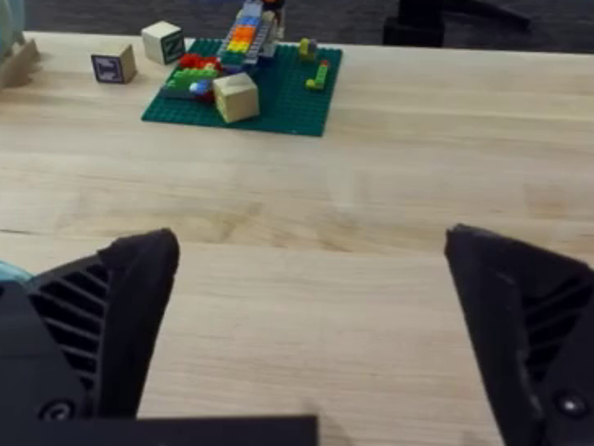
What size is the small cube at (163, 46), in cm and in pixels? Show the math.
True span: about 3.9 cm
Opposite edges: (158, 23), (168, 63)
Apparent span = sqrt((168 - 158)^2 + (63 - 23)^2) = 41 px
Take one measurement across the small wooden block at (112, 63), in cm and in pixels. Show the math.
True span: about 3.7 cm
Opposite edges: (93, 63), (134, 63)
Apparent span = 134 - 93 = 41 px
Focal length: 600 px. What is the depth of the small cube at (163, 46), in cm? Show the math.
Depth = focal length * true span / apparent span = 600 * 3.9 / 41 = 57.1 cm
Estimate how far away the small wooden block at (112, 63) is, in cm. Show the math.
Depth = focal length * true span / apparent span = 600 * 3.7 / 41 = 54.1 cm
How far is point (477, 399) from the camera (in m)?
0.317
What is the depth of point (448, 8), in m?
2.781
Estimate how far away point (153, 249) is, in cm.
17.4
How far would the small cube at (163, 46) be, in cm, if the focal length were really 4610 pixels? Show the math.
Depth = focal length * true span / apparent span = 4610 * 3.9 / 41 = 438.5 cm
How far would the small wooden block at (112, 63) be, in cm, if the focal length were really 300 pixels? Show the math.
Depth = focal length * true span / apparent span = 300 * 3.7 / 41 = 27.1 cm
